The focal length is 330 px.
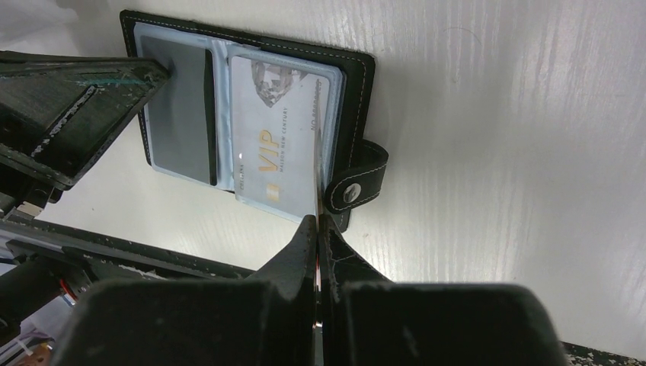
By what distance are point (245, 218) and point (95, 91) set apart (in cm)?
11.9

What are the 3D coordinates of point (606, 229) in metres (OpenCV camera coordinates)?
(0.121, 0.019, 0.139)

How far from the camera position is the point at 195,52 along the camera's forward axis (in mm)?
177

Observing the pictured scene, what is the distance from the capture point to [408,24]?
0.13 meters

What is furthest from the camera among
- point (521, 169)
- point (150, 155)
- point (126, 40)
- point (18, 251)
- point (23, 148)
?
point (18, 251)

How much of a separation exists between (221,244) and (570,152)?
237 millimetres

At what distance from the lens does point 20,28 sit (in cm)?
20.1

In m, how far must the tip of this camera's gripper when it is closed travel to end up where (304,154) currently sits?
0.04

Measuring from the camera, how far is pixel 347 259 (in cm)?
9.3

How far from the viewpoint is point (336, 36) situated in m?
0.15

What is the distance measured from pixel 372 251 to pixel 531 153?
0.334ft

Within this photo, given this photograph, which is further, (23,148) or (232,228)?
(232,228)

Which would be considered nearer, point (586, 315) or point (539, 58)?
point (539, 58)

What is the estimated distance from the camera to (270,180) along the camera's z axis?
0.20 meters

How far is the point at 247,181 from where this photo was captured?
0.20 m

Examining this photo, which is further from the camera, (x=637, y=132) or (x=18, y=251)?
(x=18, y=251)

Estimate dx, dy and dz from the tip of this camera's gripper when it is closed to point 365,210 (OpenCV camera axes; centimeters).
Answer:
(2.7, -0.2, 4.0)

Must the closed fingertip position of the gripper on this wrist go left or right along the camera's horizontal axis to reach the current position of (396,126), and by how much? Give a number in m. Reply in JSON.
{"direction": "right", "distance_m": 0.037}

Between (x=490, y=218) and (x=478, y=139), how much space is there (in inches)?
1.62

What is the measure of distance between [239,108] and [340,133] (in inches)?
2.33

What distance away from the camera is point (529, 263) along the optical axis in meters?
0.16

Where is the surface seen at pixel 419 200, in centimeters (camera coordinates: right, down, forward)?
(5.1, 0.8, 17.1)

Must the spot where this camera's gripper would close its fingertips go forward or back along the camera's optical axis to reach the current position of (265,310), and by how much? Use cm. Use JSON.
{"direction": "back", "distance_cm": 11.5}

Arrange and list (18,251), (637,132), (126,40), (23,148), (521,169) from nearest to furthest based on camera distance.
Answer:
(637,132) → (521,169) → (23,148) → (126,40) → (18,251)

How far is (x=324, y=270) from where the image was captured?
85mm

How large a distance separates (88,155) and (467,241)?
21.3cm

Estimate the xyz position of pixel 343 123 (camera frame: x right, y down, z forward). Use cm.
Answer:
(1.1, -3.0, 15.9)
